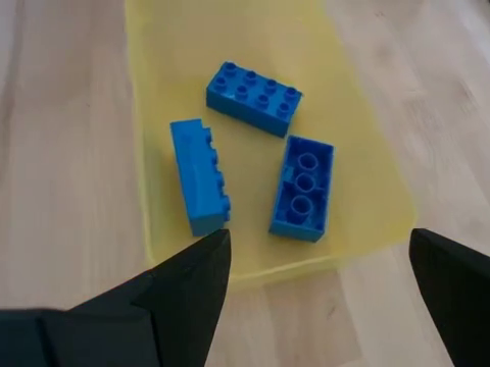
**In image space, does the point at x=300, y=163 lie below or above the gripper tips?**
The point at x=300, y=163 appears above the gripper tips in the 2D image.

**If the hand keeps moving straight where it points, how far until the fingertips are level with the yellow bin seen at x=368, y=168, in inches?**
Estimated 5.7 in.

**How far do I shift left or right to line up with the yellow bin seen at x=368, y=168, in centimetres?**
Looks like 5.0 cm to the right.

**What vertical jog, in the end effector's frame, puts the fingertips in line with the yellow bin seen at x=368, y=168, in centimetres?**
Move 2.1 cm down.

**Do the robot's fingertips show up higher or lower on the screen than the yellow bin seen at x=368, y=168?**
The robot's fingertips are lower in the shot.

